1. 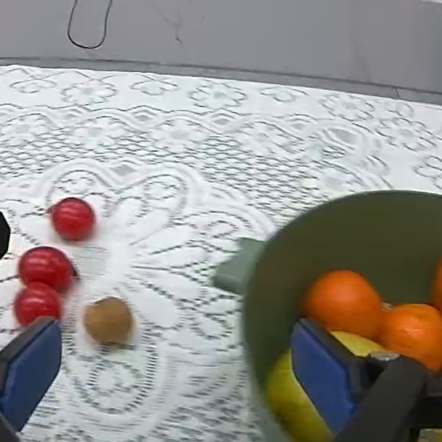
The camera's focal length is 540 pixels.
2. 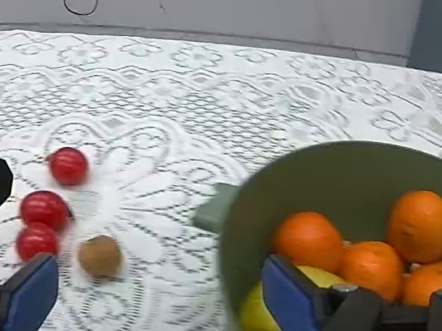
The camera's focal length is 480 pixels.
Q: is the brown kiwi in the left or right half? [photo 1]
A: left
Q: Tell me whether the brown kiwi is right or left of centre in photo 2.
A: left
